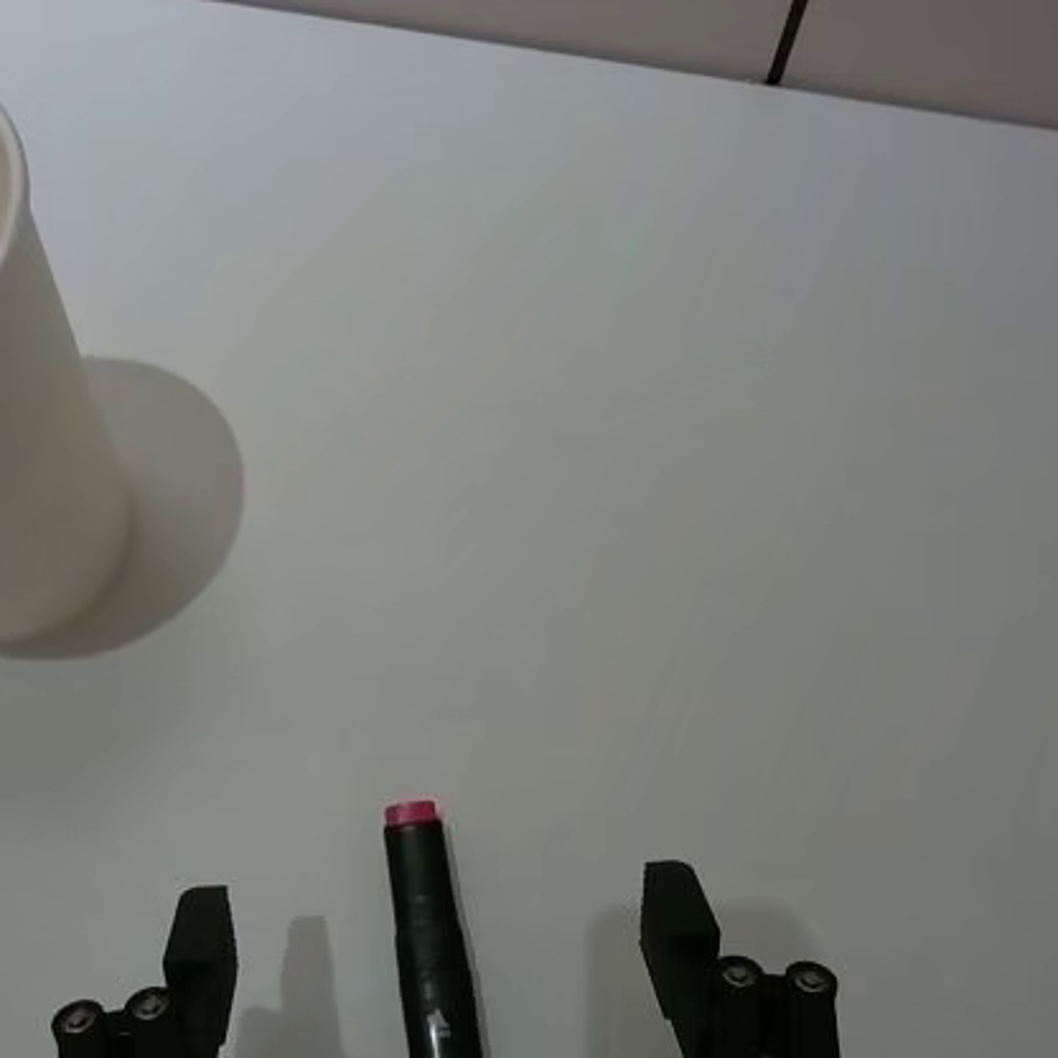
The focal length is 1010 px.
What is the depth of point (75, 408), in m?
0.21
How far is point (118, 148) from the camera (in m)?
0.34
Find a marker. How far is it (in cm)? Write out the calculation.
Pixel: (433, 965)
Edges: (398, 962), (463, 953)
Apparent size = sqrt((463 - 398)^2 + (962 - 953)^2) = 66 px
True size ≈ 1.4 cm
Distance = focal length * true size / apparent size = 1010 * 1.4 / 66 = 21.4 cm
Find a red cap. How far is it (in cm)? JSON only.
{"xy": [405, 812], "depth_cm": 23.4}
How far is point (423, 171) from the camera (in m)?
0.33
